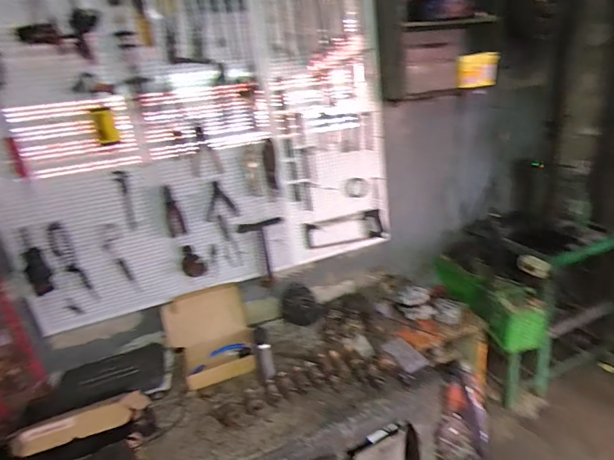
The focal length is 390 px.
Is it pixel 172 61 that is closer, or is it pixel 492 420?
pixel 172 61

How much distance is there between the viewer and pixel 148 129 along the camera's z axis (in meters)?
1.46

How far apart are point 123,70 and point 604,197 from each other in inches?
94.47

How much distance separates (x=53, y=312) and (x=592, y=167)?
257.7cm

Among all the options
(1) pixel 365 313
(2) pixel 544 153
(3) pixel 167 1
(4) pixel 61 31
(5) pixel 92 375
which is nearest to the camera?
(4) pixel 61 31

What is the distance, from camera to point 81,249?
4.677 ft

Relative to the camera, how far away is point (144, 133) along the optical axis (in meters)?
1.46

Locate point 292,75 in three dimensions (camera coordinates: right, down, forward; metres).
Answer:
(-0.052, -0.619, 1.575)

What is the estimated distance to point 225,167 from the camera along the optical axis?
1.60 meters

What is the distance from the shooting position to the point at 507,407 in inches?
73.94

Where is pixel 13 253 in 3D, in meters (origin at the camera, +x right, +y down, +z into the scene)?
(-0.934, 0.074, 1.351)

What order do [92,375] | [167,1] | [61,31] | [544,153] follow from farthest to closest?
[544,153]
[92,375]
[167,1]
[61,31]

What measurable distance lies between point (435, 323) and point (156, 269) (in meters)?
1.24

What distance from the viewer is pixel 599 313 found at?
182.9 cm

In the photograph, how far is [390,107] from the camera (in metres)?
1.81

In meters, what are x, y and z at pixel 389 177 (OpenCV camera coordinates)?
(0.422, -0.269, 1.957)

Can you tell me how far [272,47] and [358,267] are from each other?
3.586ft

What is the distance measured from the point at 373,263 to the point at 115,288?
3.859 ft

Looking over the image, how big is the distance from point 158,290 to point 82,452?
0.58 meters

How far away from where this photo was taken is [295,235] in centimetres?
175.1

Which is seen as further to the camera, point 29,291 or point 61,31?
point 29,291

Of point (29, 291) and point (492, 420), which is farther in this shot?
point (492, 420)

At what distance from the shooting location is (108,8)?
1236 mm
